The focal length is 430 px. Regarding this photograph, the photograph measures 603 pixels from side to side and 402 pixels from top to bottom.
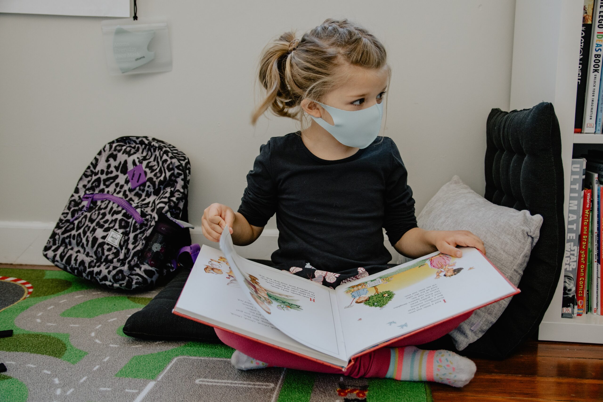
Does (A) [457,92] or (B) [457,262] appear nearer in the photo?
(B) [457,262]

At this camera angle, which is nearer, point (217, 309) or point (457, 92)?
point (217, 309)

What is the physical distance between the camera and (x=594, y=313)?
947 mm

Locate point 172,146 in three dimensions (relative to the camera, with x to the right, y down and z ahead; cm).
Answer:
(-40, -17, 132)

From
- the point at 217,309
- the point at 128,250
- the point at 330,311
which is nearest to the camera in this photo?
the point at 217,309

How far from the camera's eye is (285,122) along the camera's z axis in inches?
50.3

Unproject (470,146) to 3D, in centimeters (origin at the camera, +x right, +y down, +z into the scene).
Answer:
(49, -16, 123)

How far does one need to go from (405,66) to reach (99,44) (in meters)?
0.93

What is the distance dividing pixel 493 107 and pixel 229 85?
2.51 ft

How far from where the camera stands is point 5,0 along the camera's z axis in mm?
1307

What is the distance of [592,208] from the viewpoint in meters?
0.91

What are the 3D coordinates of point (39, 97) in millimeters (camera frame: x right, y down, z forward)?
(-841, -333, 1368)

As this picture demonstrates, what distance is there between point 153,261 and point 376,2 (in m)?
0.95

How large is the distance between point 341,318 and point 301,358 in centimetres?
9

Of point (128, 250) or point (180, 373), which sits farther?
point (128, 250)

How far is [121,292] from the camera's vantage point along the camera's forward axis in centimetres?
121

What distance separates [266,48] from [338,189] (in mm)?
425

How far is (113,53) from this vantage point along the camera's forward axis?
1.30 meters

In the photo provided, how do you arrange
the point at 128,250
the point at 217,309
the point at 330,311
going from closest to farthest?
the point at 217,309, the point at 330,311, the point at 128,250

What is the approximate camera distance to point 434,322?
0.62 m

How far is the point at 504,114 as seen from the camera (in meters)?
1.04

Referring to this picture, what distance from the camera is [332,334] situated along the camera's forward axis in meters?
0.66

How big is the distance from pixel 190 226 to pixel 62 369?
0.48 meters
